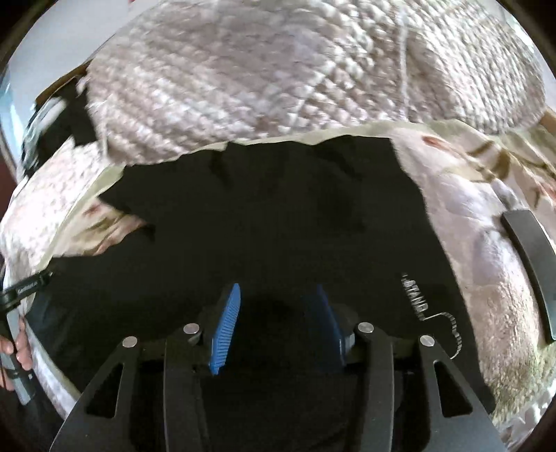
Ranking the surface at <293, 382> and the spot near <278, 226> by distance from the camera, which comes out farther?
Answer: the spot near <278, 226>
Which of the surface at <195, 233> and the surface at <286, 104> is the camera farther from?
Answer: the surface at <286, 104>
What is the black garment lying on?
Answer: The black garment is lying on a bed with patterned bedding.
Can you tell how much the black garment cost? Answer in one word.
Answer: No
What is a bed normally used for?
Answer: A bed is normally used for sleeping or resting.
How far is the surface at <146, 193> from where the picture was taken in inches?
Answer: roughly 11.6 inches
Give me the depth of the surface at <372, 211>. I need it in inches.
Answer: roughly 7.4 inches
